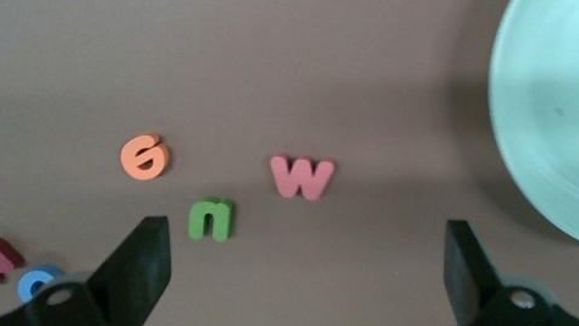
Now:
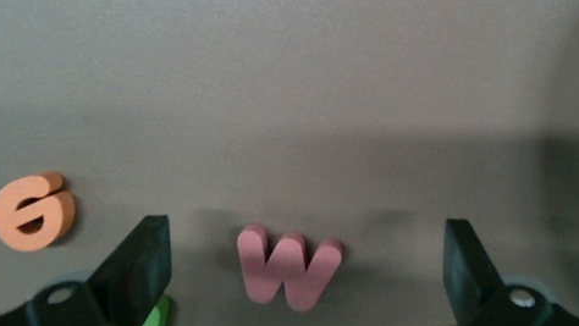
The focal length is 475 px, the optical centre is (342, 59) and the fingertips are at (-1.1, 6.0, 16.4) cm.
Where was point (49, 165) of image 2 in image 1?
[150, 128]
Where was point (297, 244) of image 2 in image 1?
[307, 162]
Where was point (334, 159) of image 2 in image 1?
[324, 110]
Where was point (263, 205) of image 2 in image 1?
[284, 141]
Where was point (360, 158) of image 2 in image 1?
[341, 107]
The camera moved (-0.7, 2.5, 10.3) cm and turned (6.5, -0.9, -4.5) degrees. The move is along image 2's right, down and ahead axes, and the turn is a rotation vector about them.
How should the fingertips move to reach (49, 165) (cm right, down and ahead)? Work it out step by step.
Same point in image 1: (150, 128)
Lens distortion: small
Without the rotation = (150, 128) rotated by (-6.5, 0.9, 4.5) degrees = (148, 168)
Shift in x = 148 − 49 = 99 px
Pixels from centre = 148 − 342 = -194 px
Depth = (focal length × move right − pixels from centre × move ahead) / shift = (475 × (-0.7) − (-194) × 10.3) / 99 = (-332.5 − (-1998.2)) / 99 = 1665.7 / 99 = 16.8 cm
Right of the camera ≈ -10.5 cm
Down from the camera ≈ 3.8 cm
From the fingertips = (right, down, depth) − fingertips = (-10.5, 3.8, 16.8) − (-1.1, 6.0, 16.4) = (-9.4, -2.2, 0.4) cm
Between the fingers? no
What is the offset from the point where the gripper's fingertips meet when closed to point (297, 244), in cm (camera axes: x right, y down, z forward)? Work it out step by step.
Same point in image 1: (307, 162)
Lens distortion: small
Without the rotation = (307, 162) rotated by (-6.5, 0.9, 4.5) degrees = (303, 217)
Shift in y = 217 − 244 = -27 px
Pixels from centre = 217 − 59 = 158 px
Depth = (focal length × move down − pixels from centre × move ahead) / shift = (475 × 2.5 − 158 × 10.3) / (-27) = (1187.5 − 1627.4) / (-27) = -439.9 / (-27) = 16.3 cm
Right of the camera = (x − centre x) × depth / focal length = (297 − 342) × 16.3 / 475 = -1.5 cm
Down from the camera = (y − centre y) × depth / focal length = (244 − 59) × 16.3 / 475 = 6.3 cm
From the fingertips = (right, down, depth) − fingertips = (-1.5, 6.3, 16.3) − (-1.1, 6.0, 16.4) = (-0.4, 0.3, -0.1) cm
Between the fingers? yes
